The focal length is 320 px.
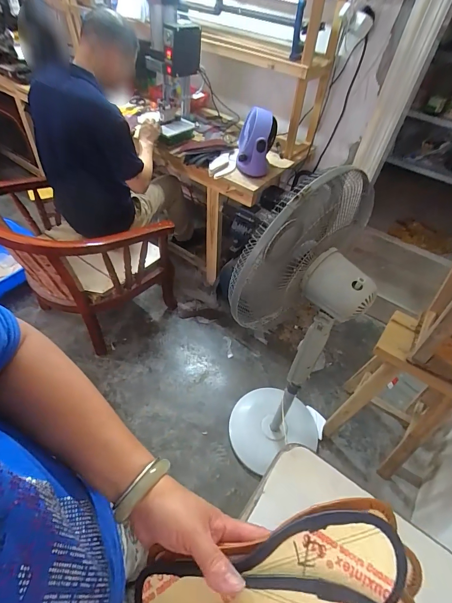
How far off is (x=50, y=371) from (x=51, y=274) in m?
0.997

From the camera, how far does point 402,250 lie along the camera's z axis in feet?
6.156

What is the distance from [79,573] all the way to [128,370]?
134.8 cm

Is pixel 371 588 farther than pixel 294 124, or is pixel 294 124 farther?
pixel 294 124

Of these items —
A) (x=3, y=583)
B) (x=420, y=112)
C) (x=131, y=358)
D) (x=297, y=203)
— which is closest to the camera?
(x=3, y=583)

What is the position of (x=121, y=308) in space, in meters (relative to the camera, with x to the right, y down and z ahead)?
(-0.581, 0.036, 1.769)

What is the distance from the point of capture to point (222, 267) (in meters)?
1.828

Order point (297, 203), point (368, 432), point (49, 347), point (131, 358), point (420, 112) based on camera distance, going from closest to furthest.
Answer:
point (49, 347) < point (297, 203) < point (368, 432) < point (131, 358) < point (420, 112)

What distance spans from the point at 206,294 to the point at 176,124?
938 mm

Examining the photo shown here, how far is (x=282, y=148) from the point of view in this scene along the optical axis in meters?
1.681

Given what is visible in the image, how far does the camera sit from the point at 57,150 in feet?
4.792

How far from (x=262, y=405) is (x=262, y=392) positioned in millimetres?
63

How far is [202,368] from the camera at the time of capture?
5.274 feet

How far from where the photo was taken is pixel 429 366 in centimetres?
94.7

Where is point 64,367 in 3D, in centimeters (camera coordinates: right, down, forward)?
(-17.6, 7.1, 34.7)

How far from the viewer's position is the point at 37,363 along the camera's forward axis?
0.334 m

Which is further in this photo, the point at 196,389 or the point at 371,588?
the point at 196,389

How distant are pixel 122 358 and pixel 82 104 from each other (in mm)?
1108

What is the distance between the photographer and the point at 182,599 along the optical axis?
273mm

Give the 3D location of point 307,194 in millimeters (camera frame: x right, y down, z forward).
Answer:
(142, -186, 554)

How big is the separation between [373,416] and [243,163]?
51.55 inches

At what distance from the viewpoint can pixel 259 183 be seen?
1389mm

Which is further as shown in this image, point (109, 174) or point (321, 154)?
point (321, 154)
